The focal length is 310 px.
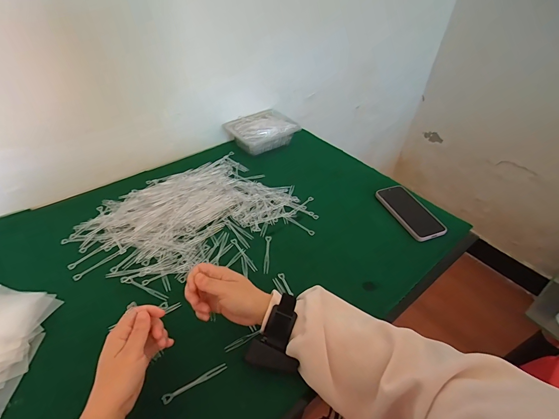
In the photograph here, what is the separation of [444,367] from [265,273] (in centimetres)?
29.6

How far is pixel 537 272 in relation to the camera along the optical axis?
4.348 feet

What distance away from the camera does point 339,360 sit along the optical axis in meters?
0.402

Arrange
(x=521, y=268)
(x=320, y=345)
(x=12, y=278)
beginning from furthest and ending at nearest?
1. (x=521, y=268)
2. (x=12, y=278)
3. (x=320, y=345)

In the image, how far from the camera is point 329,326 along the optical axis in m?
0.415

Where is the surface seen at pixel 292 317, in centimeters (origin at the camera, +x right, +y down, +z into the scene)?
(1.7, 14.3, 41.3)

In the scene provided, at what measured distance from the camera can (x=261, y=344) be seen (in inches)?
16.18

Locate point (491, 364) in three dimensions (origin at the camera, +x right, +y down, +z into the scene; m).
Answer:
(0.238, 0.174, 0.348)

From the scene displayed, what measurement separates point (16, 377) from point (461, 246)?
2.505 feet

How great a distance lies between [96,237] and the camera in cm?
58.3

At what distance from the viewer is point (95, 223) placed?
23.71 inches

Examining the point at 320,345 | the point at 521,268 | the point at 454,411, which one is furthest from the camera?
the point at 521,268

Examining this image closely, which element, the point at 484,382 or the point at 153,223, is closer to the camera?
the point at 484,382

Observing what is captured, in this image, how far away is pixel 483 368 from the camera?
0.346 metres

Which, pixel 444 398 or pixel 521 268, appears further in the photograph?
pixel 521 268

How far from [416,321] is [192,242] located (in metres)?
1.073

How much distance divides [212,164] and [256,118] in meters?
0.197

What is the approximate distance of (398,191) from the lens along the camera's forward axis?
71.0cm

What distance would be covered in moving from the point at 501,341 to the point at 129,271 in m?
1.371

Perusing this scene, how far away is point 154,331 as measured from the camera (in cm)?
39.4

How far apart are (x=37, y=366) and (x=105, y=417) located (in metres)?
0.170

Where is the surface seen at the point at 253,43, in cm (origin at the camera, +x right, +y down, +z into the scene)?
(-7.0, -43.8, 81.7)

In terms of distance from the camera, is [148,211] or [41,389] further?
[148,211]
